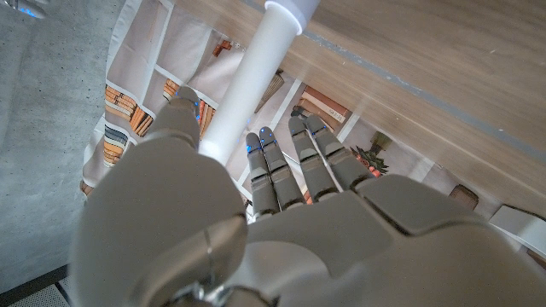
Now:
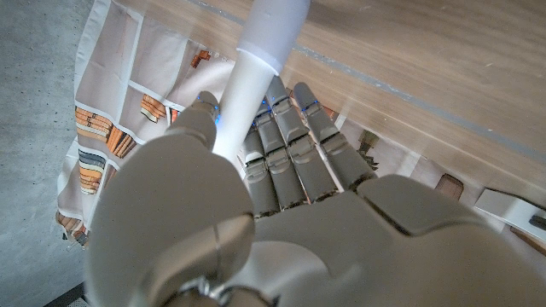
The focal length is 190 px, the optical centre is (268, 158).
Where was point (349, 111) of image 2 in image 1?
[363, 110]
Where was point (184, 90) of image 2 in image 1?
[204, 77]
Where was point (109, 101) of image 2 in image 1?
[136, 82]
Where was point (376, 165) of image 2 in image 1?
[386, 168]
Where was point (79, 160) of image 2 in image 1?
[105, 135]
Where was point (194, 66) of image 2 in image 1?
[216, 55]
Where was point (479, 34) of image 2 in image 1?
[480, 17]
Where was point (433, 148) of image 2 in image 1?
[447, 154]
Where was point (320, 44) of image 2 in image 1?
[332, 32]
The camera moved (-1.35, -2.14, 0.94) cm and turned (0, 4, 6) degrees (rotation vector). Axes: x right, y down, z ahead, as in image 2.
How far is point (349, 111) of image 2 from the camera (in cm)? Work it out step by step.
In image 1: (363, 110)
Lens distortion: small
Without the rotation = (363, 110) rotated by (0, -4, -6) degrees = (342, 103)
Parallax in y = 103 - 111 = -8 px, too small to triangulate
Depth by eye ~ 40.1 cm
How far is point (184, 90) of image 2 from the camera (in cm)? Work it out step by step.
In image 1: (204, 77)
Lens distortion: small, but non-square pixels can throw off triangulation
Depth by eye ~ 58.9 cm
